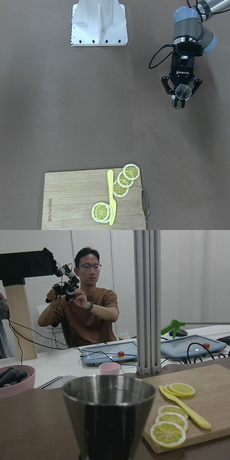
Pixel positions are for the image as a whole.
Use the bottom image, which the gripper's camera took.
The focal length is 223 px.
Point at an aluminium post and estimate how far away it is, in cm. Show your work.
Pixel: (148, 302)
Edge pixels: (136, 302), (160, 302)
Size in pixels = 160 - 136 = 24 px
Physical size ≈ 6.5 cm
Distance = focal length × physical size / size in pixels = 223 × 6.5 / 24 = 60.4 cm
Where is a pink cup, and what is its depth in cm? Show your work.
Pixel: (109, 368)
Edge pixels: (99, 368), (120, 368)
Size in pixels = 120 - 99 = 21 px
Physical size ≈ 7.9 cm
Distance = focal length × physical size / size in pixels = 223 × 7.9 / 21 = 83.9 cm
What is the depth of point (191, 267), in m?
2.49
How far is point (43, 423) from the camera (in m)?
0.49
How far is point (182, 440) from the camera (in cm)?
36.8
